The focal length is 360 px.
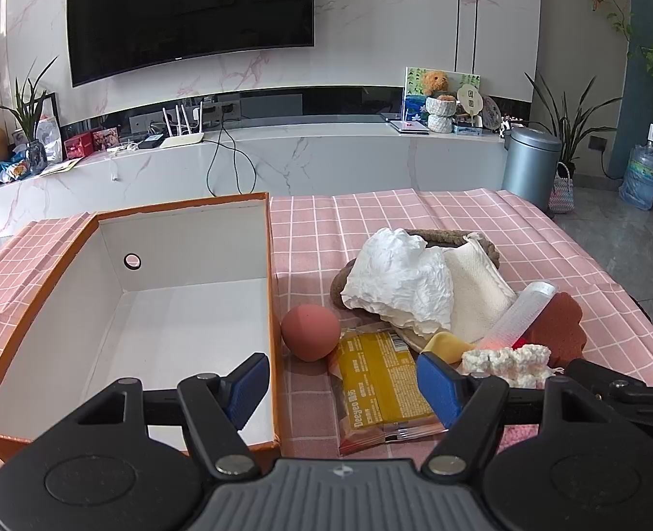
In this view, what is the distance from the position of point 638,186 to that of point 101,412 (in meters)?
2.623

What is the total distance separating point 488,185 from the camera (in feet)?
5.150

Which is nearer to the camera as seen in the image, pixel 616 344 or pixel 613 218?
pixel 616 344

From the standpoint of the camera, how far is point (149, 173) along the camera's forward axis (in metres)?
1.433

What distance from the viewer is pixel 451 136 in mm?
1467

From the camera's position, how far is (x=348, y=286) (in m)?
0.339

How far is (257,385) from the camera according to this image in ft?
0.388

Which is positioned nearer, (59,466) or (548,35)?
(59,466)

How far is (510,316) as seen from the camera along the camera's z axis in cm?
29.2

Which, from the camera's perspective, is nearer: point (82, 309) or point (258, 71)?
point (82, 309)

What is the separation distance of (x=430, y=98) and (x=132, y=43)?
1384 mm

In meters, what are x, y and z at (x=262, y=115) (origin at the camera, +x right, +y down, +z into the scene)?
(-0.304, -0.706, 1.585)

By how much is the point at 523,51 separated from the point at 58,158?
2.491 metres

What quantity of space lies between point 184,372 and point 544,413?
1.035ft

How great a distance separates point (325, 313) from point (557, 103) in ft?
6.648

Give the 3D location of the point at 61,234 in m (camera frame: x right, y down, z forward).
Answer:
(-0.515, -0.062, 0.561)

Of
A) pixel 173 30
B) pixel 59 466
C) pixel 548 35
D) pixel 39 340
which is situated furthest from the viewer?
pixel 548 35

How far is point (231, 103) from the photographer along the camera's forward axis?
1.529m

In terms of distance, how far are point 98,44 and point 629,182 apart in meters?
3.097

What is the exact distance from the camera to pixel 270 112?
1.581 meters

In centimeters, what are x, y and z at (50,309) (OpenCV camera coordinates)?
(-24.5, 3.7, 24.8)

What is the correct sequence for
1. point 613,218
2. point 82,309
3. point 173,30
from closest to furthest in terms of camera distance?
point 82,309, point 173,30, point 613,218

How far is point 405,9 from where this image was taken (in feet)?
4.331
